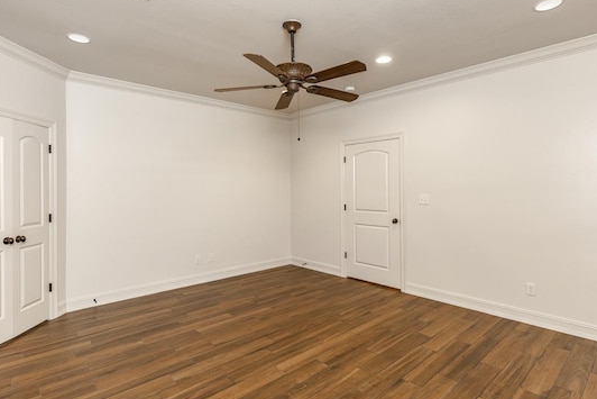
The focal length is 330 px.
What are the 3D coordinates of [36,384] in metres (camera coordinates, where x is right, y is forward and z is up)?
(-1.95, 2.52, -1.37)

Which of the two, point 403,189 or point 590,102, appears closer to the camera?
point 590,102

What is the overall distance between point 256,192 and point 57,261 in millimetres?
2988

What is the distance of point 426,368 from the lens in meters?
2.74

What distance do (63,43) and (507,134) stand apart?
15.5 feet

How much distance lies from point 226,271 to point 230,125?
7.87 ft

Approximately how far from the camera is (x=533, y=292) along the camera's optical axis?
3.59 metres

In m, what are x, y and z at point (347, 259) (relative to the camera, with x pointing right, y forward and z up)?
(0.80, 5.48, -0.97)

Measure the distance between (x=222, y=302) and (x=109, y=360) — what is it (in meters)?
1.55

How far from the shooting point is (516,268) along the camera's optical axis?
12.1 ft

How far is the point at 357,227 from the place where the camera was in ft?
17.4

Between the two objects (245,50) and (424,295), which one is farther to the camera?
(424,295)

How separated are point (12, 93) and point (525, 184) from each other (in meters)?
5.34

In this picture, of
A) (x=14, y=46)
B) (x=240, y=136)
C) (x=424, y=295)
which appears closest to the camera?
(x=14, y=46)

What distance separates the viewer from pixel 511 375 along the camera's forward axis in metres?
2.63

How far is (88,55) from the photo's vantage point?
3.45 m

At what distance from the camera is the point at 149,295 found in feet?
15.0

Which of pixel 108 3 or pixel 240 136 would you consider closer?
pixel 108 3

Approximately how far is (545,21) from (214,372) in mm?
4034

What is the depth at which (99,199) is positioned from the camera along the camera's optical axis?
13.7ft

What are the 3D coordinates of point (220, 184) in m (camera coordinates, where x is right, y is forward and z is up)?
(-1.27, 5.38, 0.24)

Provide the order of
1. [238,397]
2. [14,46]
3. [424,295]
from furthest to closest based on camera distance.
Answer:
[424,295] → [14,46] → [238,397]

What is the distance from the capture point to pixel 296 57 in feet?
11.4
